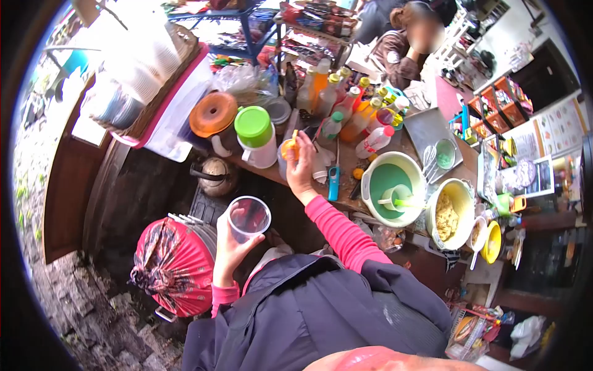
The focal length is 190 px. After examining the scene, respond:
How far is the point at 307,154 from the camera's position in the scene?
18.26 inches

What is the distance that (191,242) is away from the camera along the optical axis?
0.52m

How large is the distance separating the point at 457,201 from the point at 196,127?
3.488 feet

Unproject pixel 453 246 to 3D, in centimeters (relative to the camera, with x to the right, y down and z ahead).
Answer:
(63.6, 28.6, 59.5)

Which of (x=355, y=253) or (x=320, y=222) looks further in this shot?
(x=320, y=222)

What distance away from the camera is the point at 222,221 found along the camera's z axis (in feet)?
1.24

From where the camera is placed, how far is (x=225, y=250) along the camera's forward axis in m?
0.35

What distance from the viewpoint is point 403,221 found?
612mm

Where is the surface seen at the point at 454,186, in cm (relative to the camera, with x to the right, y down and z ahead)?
(68.3, 3.0, 66.8)

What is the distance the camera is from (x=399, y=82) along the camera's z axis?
0.71 meters

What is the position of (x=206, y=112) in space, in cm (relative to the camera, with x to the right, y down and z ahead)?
(-26.5, -18.0, 44.4)

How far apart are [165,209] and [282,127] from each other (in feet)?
3.16

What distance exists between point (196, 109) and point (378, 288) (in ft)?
1.87

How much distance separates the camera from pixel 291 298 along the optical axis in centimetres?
23.4

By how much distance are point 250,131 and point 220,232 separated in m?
0.23

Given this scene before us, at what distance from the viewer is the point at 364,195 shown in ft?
1.97

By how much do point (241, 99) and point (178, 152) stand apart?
342 mm

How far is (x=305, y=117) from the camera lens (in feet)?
2.19

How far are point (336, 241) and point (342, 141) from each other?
1.357 ft
